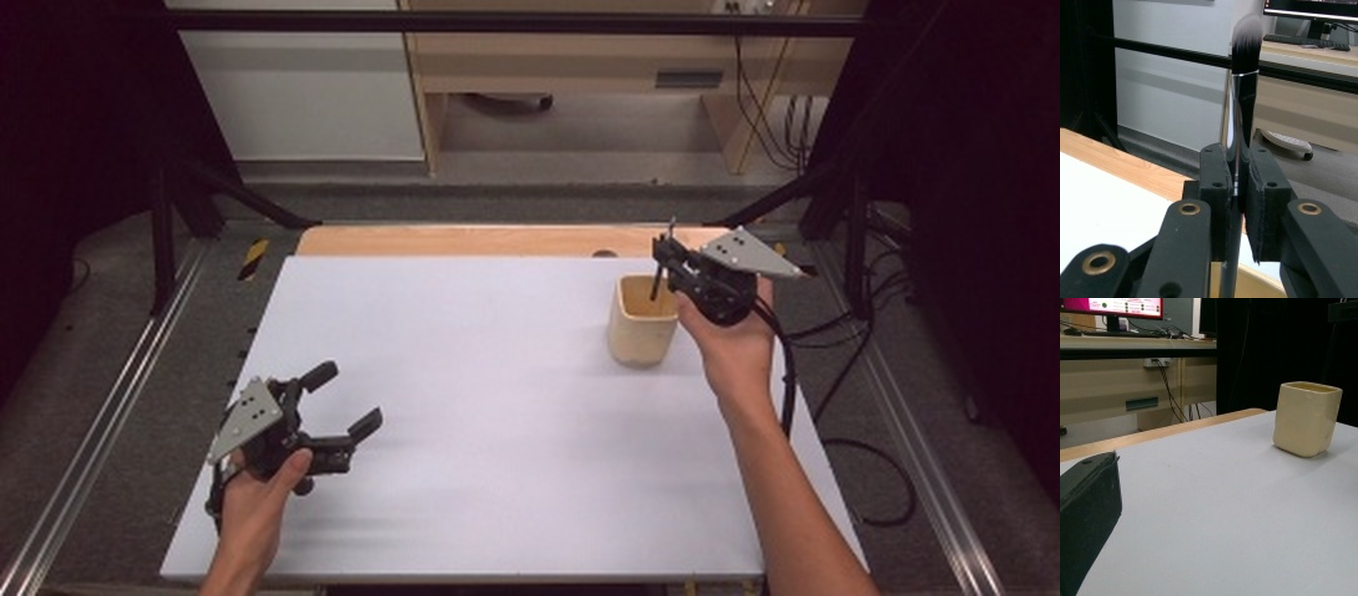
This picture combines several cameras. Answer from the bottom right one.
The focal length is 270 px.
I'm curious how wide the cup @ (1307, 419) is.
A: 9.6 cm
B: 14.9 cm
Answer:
A
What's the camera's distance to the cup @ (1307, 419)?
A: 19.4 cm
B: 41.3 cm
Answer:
B
